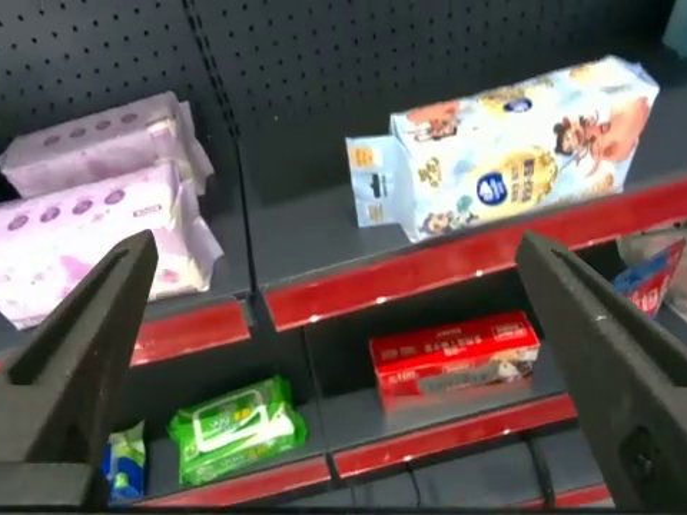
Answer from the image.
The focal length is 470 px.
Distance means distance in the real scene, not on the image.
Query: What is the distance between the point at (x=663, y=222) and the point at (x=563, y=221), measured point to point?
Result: 10.5 cm.
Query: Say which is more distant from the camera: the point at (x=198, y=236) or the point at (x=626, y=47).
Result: The point at (x=626, y=47).
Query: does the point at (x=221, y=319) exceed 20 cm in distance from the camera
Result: Yes.
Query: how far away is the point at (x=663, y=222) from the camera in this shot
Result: 48.1 cm.
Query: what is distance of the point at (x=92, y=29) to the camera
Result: 52.5 cm.
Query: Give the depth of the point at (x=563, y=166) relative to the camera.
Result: 42.0 cm.
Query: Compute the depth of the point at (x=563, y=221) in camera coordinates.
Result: 46.2 cm.
